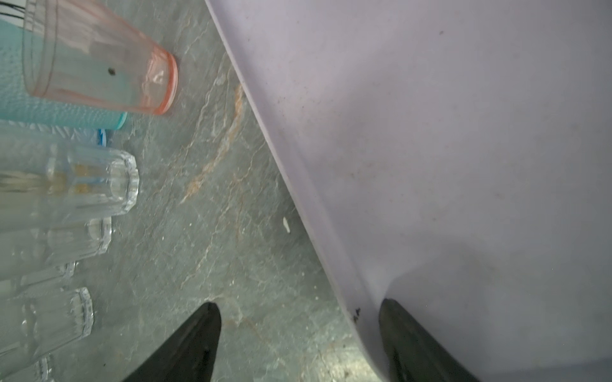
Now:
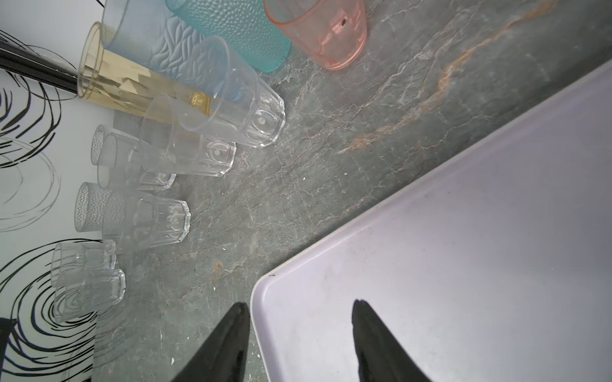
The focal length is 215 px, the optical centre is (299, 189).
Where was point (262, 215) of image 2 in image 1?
[141, 287]
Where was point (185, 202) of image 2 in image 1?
[85, 289]
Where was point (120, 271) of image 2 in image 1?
[52, 381]
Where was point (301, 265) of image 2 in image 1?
hidden
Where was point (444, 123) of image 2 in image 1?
[248, 148]
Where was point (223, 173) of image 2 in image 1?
[106, 248]
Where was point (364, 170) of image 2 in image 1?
[202, 216]
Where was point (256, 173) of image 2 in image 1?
[129, 241]
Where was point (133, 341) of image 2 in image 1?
out of view
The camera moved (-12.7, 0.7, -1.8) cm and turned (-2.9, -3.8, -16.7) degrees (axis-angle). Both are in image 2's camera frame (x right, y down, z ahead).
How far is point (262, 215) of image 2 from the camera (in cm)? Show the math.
In image 1: (141, 287)
Lens distortion: small
With the camera's turn undone = (141, 287) rotated by (2.9, 3.8, 16.7) degrees = (146, 226)
Shift in x = 146 - 262 = -116 px
Pixels from centre = 146 - 299 = -153 px
Depth = (focal length × move right - pixels from centre × move ahead) / shift = (215 × (-12.7) - (-153) × (-1.8)) / (-116) = (-2730.5 - 275.4) / (-116) = -3005.9 / (-116) = 25.9 cm
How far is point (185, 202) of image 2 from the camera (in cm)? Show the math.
In image 1: (85, 289)
Lens distortion: small
With the camera's turn undone = (85, 289) rotated by (2.9, 3.8, 16.7) degrees = (98, 212)
Shift in x = 98 - 185 = -87 px
Pixels from centre = 98 - 299 = -201 px
Depth = (focal length × move right - pixels from centre × move ahead) / shift = (215 × (-12.7) - (-201) × (-1.8)) / (-87) = (-2730.5 - 361.8) / (-87) = -3092.3 / (-87) = 35.5 cm
